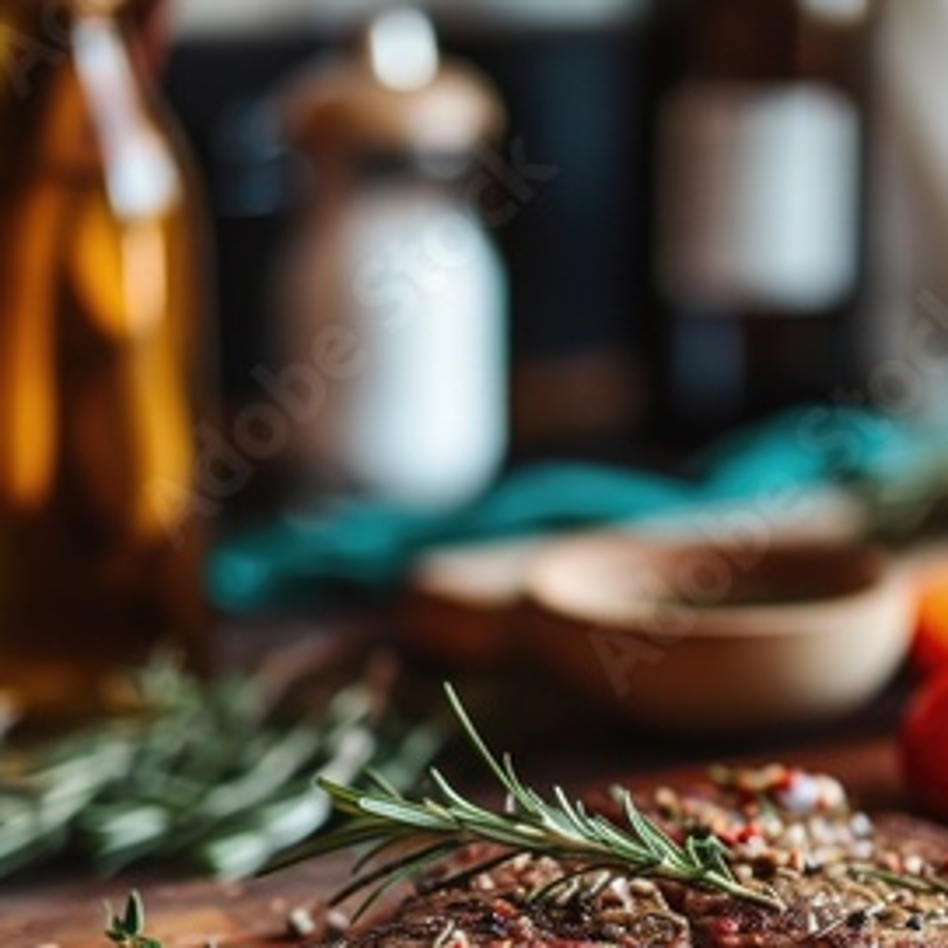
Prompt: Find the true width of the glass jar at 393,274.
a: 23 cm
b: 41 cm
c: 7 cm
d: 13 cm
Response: c

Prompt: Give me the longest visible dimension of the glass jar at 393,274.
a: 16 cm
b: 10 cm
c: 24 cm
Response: a

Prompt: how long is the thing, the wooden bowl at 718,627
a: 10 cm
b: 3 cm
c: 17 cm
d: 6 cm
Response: a

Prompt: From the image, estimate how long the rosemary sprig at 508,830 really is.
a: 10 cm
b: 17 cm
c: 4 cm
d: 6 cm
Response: a

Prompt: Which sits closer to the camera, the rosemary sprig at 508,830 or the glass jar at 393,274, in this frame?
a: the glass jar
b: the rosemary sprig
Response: b

